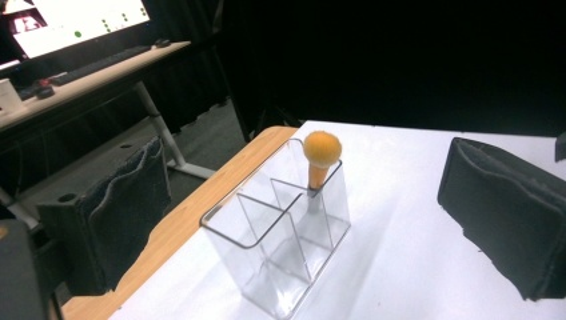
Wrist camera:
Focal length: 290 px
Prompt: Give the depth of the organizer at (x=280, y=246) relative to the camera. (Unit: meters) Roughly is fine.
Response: 0.22 m.

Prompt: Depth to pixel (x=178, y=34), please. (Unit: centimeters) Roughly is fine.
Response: 210 cm.

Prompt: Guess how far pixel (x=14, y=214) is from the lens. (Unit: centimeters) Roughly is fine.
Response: 122 cm.

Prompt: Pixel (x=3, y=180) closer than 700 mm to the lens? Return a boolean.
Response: False

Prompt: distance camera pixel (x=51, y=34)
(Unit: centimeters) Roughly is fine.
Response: 130 cm.

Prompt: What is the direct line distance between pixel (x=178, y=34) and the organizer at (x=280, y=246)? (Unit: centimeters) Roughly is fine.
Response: 226 cm.

